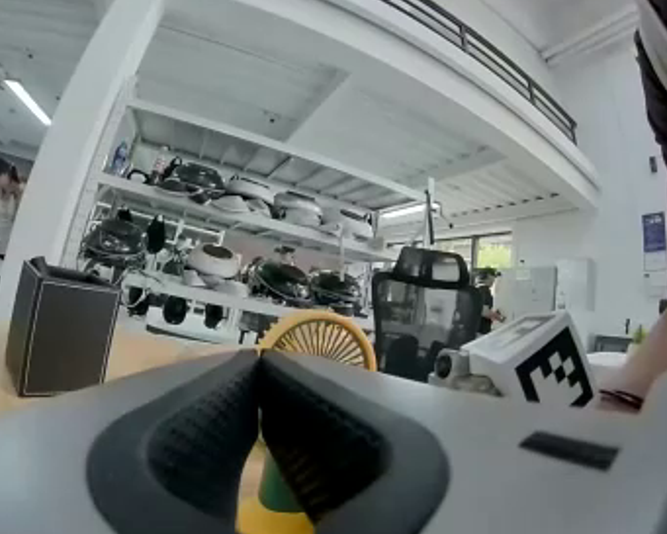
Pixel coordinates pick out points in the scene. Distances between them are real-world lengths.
So how far is the point at (368, 206) from the point at (370, 28)?
around 1.35 m
So how far is the point at (284, 6) from the point at (484, 57)?
around 2.51 m
So how far is the point at (360, 173) from the point at (57, 186)?
around 1.59 m
